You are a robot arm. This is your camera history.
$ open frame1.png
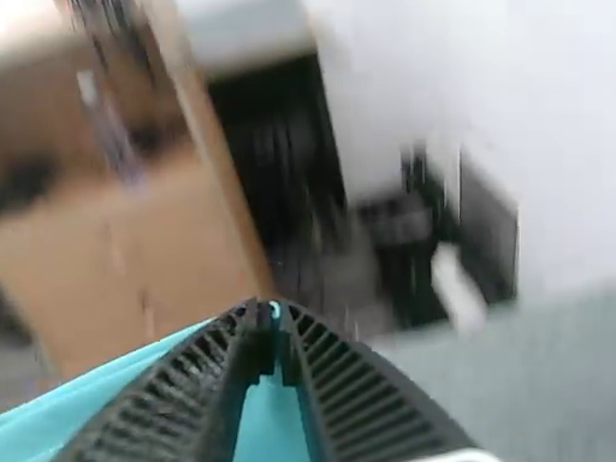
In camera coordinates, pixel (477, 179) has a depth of 39.6 in.
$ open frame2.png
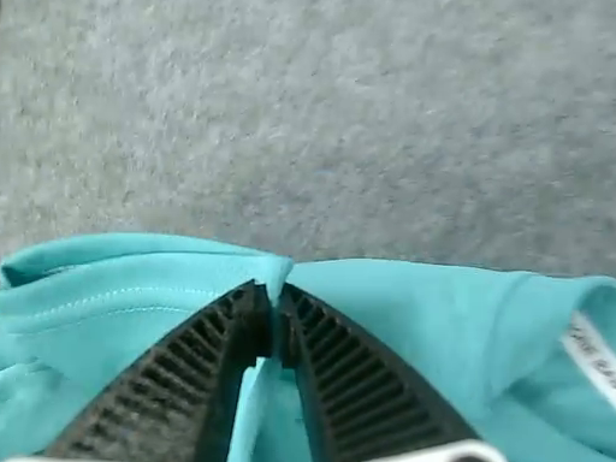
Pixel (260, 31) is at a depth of 8.3 in.
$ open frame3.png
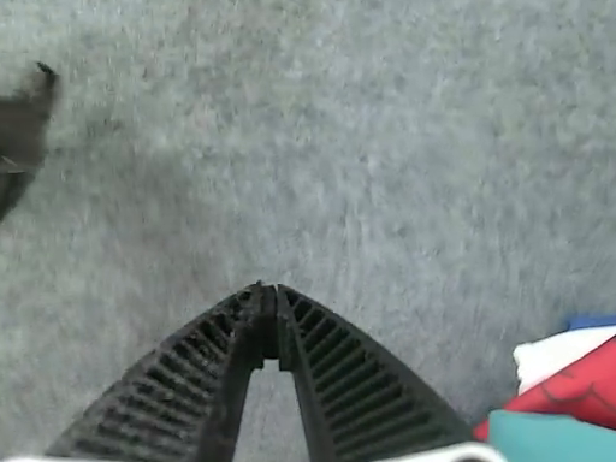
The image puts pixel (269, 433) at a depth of 11.9 in.
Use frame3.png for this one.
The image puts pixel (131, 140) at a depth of 11.5 in.
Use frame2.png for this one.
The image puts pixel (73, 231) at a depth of 9.3 in.
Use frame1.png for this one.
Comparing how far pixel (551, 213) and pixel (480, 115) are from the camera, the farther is pixel (480, 115).
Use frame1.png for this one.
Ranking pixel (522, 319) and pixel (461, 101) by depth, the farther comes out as pixel (461, 101).
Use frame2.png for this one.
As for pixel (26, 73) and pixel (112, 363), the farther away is pixel (26, 73).
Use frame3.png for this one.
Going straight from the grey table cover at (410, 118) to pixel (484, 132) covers 1.6 in.
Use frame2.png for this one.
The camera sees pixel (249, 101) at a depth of 8.3 in.
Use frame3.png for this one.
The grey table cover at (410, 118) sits 11.6 in from the camera.
